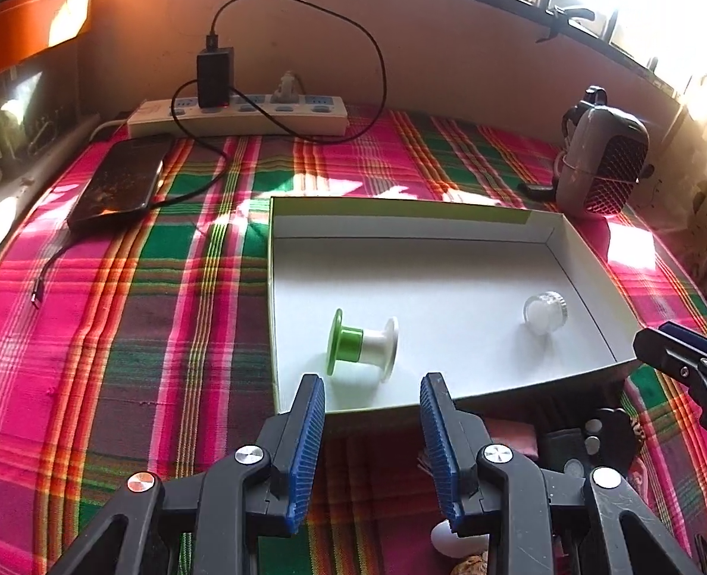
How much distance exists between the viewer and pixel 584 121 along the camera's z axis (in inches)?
11.38

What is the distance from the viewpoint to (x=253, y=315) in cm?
20.9

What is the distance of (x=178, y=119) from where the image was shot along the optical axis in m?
0.338

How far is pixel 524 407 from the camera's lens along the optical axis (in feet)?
0.594

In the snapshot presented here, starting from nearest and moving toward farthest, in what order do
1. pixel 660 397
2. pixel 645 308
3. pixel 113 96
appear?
pixel 660 397, pixel 645 308, pixel 113 96

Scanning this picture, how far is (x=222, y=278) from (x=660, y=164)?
2.784 feet

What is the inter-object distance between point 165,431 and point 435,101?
527 millimetres

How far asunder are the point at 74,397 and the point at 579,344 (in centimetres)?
32.5

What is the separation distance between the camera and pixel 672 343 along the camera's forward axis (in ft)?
0.427

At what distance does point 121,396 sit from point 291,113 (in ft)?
1.066

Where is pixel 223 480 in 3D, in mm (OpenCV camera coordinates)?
(-29, 42, 68)

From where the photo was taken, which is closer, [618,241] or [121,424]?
[121,424]

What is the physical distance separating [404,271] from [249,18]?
40.5 centimetres

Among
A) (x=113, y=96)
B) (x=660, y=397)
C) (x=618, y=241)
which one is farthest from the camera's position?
(x=113, y=96)

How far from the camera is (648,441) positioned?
0.174m

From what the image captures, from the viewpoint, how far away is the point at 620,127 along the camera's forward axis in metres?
0.271

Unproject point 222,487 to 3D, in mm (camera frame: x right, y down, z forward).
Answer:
(-28, 42, 66)

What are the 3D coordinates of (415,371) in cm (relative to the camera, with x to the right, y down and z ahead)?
(3.4, 4.6, 19.6)

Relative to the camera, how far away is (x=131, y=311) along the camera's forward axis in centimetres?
19.6

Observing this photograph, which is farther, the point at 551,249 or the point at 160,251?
the point at 551,249

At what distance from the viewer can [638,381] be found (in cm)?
20.9

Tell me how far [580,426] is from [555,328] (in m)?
0.067
